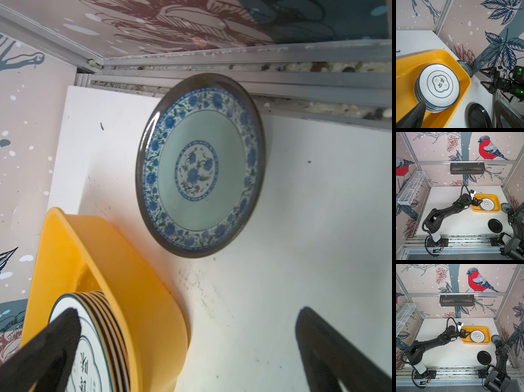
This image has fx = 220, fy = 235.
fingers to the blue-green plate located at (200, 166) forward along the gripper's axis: 132 millimeters
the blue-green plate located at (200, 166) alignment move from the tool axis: right: 10 millimeters and up: 17 millimeters
